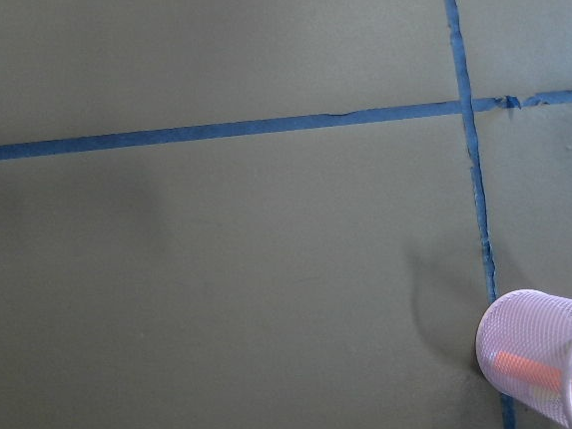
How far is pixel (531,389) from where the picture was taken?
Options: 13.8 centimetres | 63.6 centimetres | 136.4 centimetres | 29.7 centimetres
29.7 centimetres
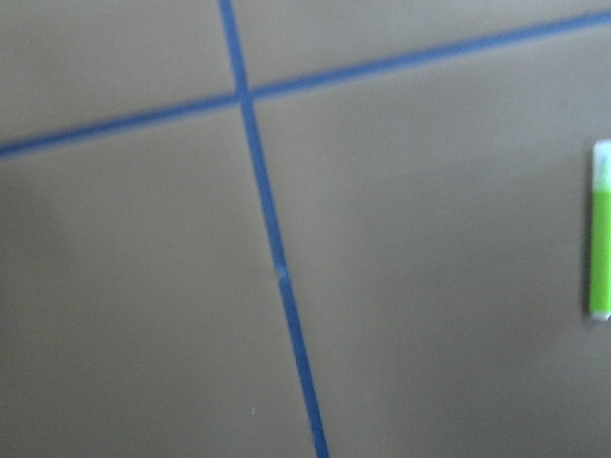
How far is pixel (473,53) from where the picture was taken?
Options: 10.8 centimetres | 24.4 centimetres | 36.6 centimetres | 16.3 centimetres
36.6 centimetres
